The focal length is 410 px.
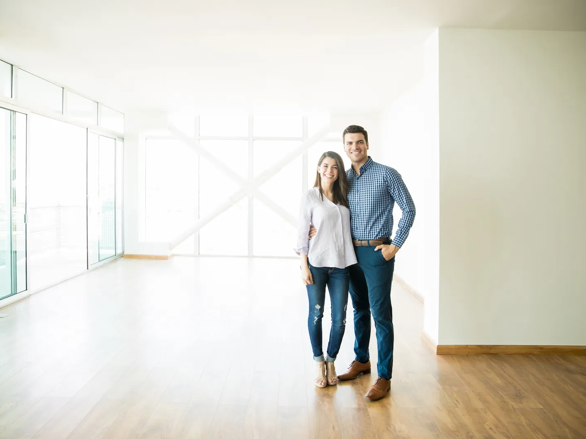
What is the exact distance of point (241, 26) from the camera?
10.9 ft

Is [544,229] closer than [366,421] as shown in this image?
No

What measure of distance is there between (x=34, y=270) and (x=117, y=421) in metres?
3.75

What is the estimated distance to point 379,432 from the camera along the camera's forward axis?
84.5 inches

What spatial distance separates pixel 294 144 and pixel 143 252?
11.8 ft

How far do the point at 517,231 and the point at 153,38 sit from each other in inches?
138

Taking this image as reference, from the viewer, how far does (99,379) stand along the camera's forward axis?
269 cm

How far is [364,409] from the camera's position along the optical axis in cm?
238

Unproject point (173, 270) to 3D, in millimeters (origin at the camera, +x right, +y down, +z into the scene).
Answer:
(-1954, 834, 6603)

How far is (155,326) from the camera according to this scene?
12.6 feet

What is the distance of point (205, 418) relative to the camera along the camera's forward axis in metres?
2.25

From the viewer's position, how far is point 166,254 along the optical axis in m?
7.58

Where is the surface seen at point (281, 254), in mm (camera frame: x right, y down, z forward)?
(-225, 696, 8169)

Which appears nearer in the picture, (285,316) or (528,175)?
(528,175)

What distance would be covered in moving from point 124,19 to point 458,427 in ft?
12.0

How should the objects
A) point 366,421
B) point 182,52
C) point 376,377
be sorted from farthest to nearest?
point 182,52 > point 376,377 > point 366,421

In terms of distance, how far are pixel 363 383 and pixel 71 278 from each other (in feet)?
15.8

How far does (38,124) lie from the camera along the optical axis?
499 centimetres

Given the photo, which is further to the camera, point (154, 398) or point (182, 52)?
point (182, 52)

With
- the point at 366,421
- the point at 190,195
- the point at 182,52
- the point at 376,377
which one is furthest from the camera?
the point at 190,195

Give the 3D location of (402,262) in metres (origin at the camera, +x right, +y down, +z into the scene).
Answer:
(1.61, 0.64, 5.99)

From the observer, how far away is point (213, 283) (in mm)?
5727

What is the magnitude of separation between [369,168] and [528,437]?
1.70 metres
